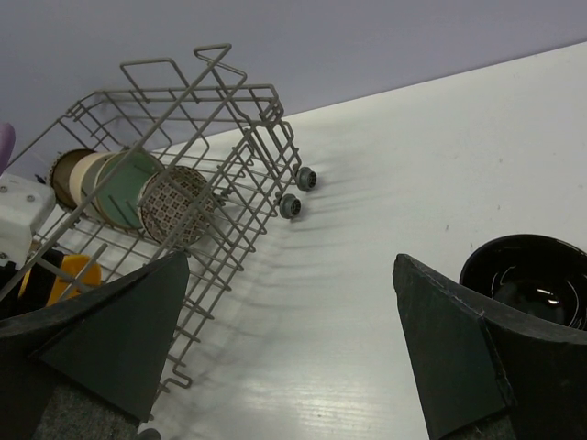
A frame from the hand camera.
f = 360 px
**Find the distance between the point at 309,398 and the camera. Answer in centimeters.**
36.7

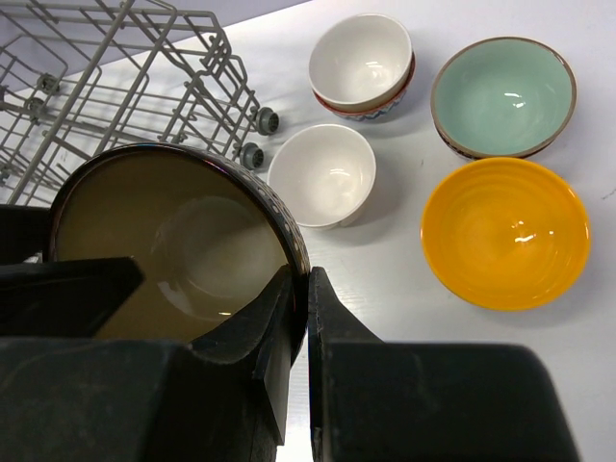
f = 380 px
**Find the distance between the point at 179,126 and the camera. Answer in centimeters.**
53.8

